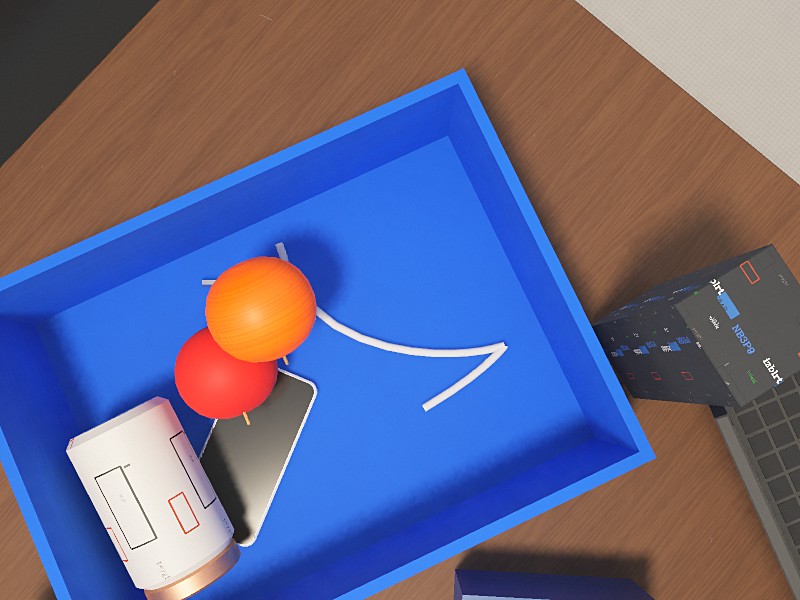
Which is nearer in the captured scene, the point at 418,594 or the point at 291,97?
the point at 418,594

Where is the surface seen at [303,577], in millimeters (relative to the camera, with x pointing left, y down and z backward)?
(78, 225, -618)

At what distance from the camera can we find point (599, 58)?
665 millimetres

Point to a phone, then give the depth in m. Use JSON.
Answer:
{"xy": [256, 453], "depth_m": 0.620}

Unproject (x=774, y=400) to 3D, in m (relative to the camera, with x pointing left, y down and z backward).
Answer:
(-0.306, 0.082, -0.623)

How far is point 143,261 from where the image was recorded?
0.607 meters

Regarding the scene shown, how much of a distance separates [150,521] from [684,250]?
1.559ft

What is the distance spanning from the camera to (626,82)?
26.10 inches

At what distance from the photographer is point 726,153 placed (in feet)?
2.154

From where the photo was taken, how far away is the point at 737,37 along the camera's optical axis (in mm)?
1358

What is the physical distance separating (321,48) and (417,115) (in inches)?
6.03

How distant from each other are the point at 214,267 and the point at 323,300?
0.316ft

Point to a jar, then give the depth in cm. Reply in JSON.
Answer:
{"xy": [156, 501], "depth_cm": 53.6}

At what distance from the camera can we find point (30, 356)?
0.604m

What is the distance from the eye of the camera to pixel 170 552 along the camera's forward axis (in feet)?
1.758

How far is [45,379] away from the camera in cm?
61.1

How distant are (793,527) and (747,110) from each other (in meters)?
0.944

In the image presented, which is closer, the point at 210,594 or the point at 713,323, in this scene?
the point at 713,323
